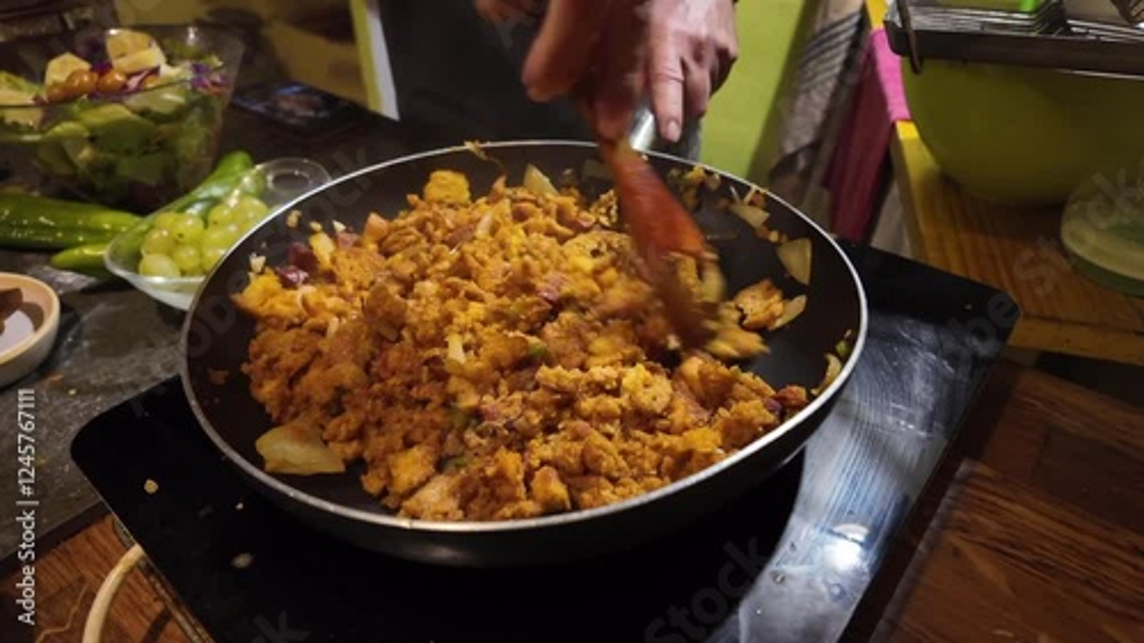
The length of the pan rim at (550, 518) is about 24.5 cm.
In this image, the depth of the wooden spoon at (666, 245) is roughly 48.0 cm.
